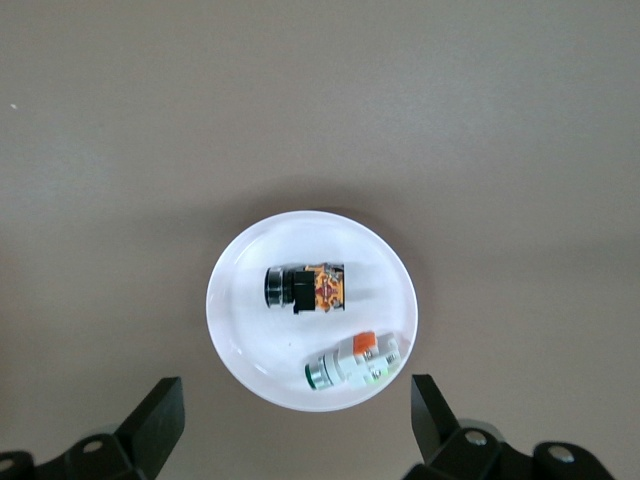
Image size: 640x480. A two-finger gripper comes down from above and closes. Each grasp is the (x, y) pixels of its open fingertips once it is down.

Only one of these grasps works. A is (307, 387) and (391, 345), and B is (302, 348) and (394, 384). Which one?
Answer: B

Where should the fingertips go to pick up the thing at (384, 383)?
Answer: [[327, 412], [344, 329]]

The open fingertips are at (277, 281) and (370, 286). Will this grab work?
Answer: No

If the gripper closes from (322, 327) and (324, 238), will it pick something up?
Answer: Yes

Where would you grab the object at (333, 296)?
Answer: [[306, 252], [310, 315]]

